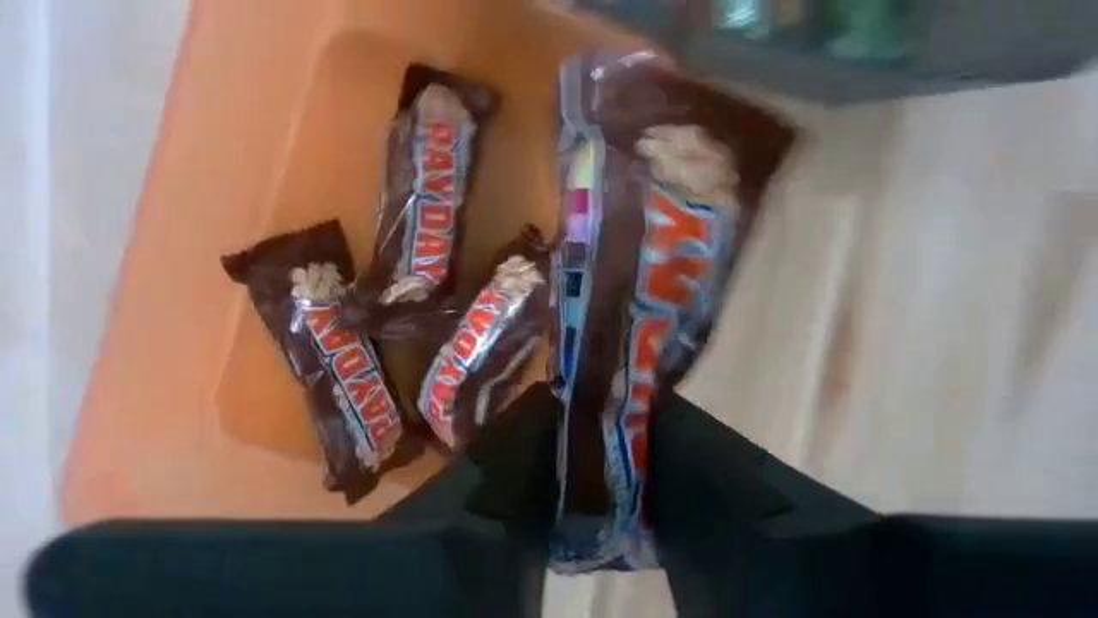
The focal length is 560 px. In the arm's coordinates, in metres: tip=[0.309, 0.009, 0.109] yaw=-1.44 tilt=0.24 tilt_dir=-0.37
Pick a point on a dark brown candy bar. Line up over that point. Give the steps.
Dark brown candy bar: at (639, 309)
Where the gripper would land: (604, 410)
Offset right in the picture ~ 0.002 m
Offset up in the picture ~ 0.023 m
Picture right, in the arm's axes = (cos(yaw), sin(yaw)) = (cos(-1.44), sin(-1.44)) = (0.130, -0.991)
Picture up, in the arm's axes = (-sin(yaw), cos(yaw)) = (0.991, 0.130)
Move = offset right * picture right + offset up * picture up = 0.002 * (0.130, -0.991) + 0.023 * (0.991, 0.130) = (0.023, 0.001) m
Goal = tip + move = (0.309, 0.009) + (0.023, 0.001) = (0.332, 0.010) m
Distance to move = sqrt(0.023**2 + 0.001**2) = 0.023 m
Already lined up (within 0.02 m)? 0.023 >= 0.02, so no
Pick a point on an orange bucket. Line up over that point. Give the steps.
Orange bucket: at (180, 258)
Where the gripper would land: (604, 410)
Offset right in the picture ~ -0.139 m
Offset up in the picture ~ 0.026 m
Picture right, in the arm's axes = (cos(yaw), sin(yaw)) = (cos(-1.44), sin(-1.44)) = (0.130, -0.991)
Picture up, in the arm's axes = (-sin(yaw), cos(yaw)) = (0.991, 0.130)
Move = offset right * picture right + offset up * picture up = -0.139 * (0.130, -0.991) + 0.026 * (0.991, 0.130) = (0.008, 0.141) m
Goal = tip + move = (0.309, 0.009) + (0.008, 0.141) = (0.317, 0.150) m
Distance to move = sqrt(0.008**2 + 0.141**2) = 0.141 m
Already lined up (within 0.02 m)? 0.141 >= 0.02, so no
